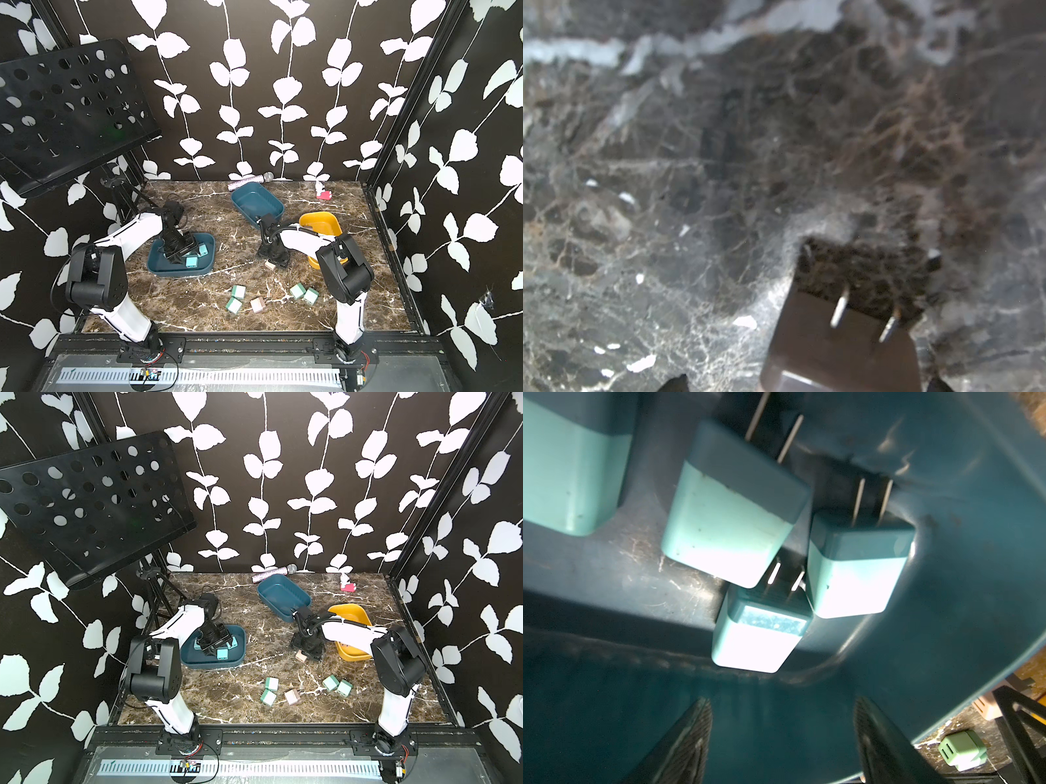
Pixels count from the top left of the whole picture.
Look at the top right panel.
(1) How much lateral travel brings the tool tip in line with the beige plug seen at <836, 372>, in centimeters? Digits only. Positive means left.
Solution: -0.8
